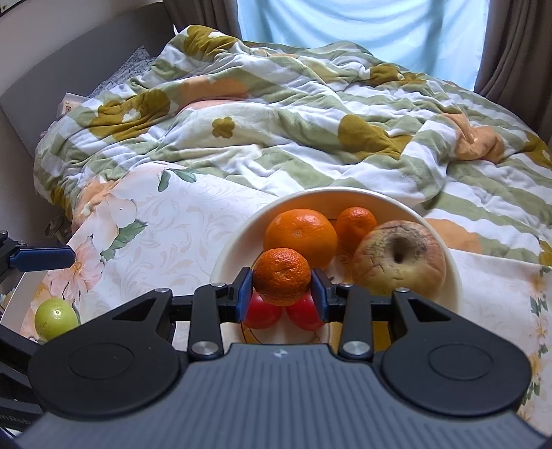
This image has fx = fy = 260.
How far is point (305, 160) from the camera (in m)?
0.572
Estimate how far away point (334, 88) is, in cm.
76.9
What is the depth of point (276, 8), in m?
1.069
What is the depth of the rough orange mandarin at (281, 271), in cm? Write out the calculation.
Physical span ≈ 3.0 cm
Opposite edges: (281, 248), (281, 305)
Span in pixels = 305 - 248 = 57 px
Distance = focal length × physical span / span in pixels = 260 × 3.0 / 57 = 13.7 cm
